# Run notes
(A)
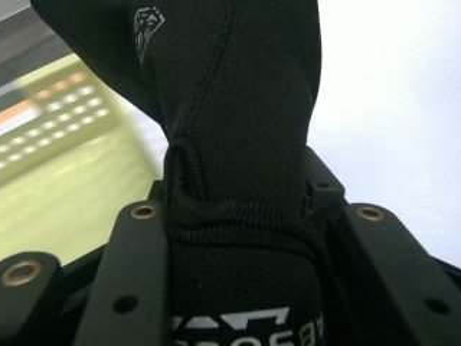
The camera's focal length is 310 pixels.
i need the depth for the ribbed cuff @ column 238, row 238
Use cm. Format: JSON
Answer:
{"value_cm": 6.8}
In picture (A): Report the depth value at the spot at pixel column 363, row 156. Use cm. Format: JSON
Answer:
{"value_cm": 28.3}
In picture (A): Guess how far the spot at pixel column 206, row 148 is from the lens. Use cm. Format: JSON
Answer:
{"value_cm": 7.6}
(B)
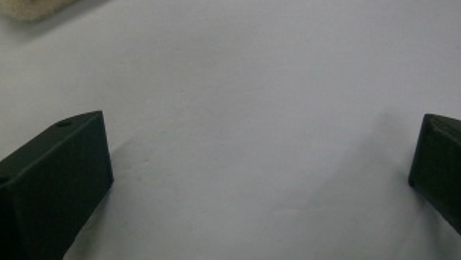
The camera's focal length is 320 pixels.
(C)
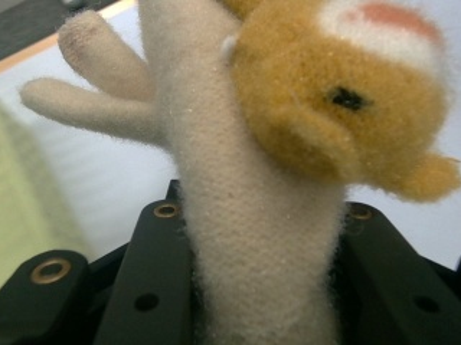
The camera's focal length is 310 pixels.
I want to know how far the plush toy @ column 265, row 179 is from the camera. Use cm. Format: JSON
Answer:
{"value_cm": 6.7}
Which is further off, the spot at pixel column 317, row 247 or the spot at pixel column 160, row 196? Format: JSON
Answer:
{"value": "spot at pixel column 160, row 196"}
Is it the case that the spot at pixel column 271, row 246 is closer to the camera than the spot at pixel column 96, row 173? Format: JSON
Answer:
{"value": true}
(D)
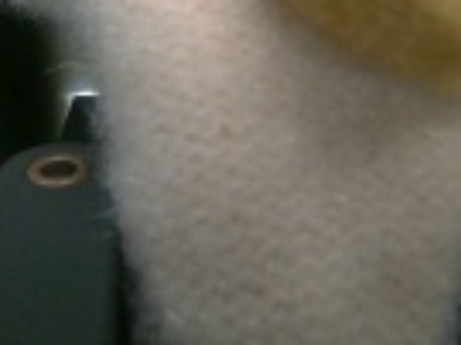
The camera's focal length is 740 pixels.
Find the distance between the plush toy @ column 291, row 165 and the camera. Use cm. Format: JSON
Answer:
{"value_cm": 6.7}
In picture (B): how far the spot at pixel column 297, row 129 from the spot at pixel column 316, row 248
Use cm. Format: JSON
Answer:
{"value_cm": 3.8}
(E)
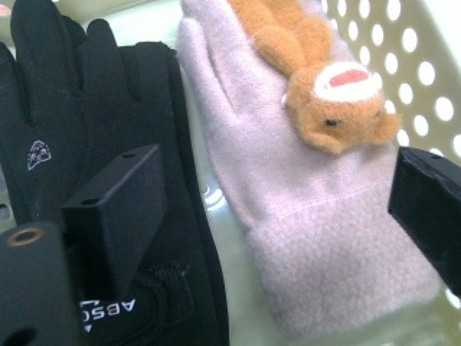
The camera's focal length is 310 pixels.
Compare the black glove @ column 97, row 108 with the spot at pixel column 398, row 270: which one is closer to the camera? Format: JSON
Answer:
{"value": "spot at pixel column 398, row 270"}
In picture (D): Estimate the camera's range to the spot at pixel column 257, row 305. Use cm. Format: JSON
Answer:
{"value_cm": 6.8}
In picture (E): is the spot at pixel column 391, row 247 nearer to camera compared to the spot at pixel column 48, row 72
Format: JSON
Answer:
{"value": true}
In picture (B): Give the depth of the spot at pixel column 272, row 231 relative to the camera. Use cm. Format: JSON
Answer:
{"value_cm": 9.2}
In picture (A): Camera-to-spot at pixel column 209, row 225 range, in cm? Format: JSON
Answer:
{"value_cm": 7.0}
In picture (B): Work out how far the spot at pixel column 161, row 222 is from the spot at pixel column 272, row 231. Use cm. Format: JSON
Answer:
{"value_cm": 3.3}
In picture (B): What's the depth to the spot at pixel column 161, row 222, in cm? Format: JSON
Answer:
{"value_cm": 9.4}
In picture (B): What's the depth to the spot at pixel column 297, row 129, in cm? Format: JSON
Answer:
{"value_cm": 10.6}
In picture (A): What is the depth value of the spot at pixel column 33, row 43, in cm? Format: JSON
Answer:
{"value_cm": 143.0}
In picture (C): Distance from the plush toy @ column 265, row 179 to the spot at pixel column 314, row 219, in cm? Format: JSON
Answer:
{"value_cm": 1.4}
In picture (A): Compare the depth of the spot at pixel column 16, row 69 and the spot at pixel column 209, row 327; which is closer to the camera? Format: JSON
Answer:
{"value": "spot at pixel column 209, row 327"}
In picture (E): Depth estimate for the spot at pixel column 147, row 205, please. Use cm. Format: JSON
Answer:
{"value_cm": 9.5}
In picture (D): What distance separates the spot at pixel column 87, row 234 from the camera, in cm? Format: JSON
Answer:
{"value_cm": 7.2}
